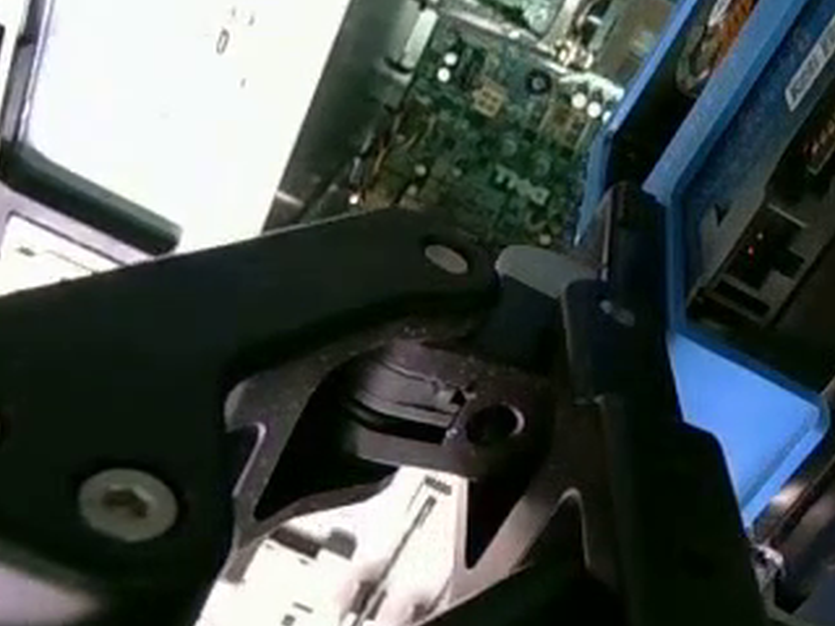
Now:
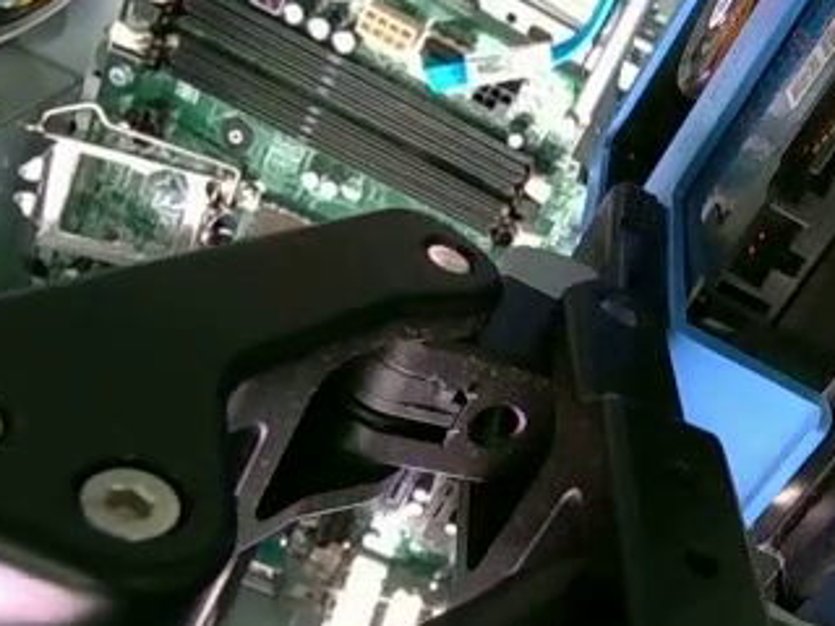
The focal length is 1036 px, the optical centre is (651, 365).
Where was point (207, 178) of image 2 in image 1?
out of view
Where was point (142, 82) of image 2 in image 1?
out of view
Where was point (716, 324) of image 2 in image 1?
moved
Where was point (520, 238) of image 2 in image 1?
out of view
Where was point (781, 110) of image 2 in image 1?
moved
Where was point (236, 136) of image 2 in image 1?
out of view
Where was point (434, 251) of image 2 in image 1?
on the gripper
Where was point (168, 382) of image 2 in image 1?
on the gripper
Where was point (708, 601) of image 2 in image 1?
on the gripper
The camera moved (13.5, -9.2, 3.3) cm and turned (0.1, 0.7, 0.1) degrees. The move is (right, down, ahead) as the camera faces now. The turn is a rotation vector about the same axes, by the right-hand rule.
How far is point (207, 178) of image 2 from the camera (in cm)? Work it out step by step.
In image 1: out of view, so can't triangulate
Depth by eye ≈ 37.7 cm
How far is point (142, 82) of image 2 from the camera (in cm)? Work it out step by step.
In image 1: out of view, so can't triangulate
Depth by eye ≈ 36.7 cm
